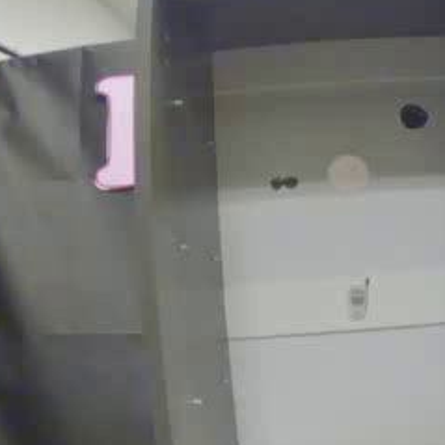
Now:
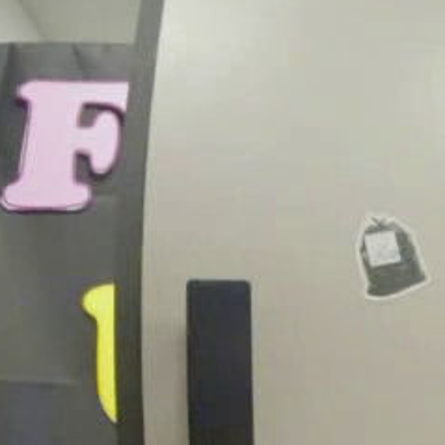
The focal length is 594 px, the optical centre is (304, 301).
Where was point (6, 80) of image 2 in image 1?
[85, 80]
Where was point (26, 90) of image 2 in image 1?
[104, 86]
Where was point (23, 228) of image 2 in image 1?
[116, 204]
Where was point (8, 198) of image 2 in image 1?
[100, 180]
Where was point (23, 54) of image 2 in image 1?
[96, 55]
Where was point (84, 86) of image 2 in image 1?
hidden
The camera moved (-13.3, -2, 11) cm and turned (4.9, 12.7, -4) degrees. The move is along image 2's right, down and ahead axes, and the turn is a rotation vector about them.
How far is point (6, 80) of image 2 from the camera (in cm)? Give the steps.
In image 1: (85, 80)
Lens distortion: too large to triangulate
Estimated depth ≈ 128.6 cm
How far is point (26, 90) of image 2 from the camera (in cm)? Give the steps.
In image 1: (104, 86)
Lens distortion: too large to triangulate
Estimated depth ≈ 129.5 cm
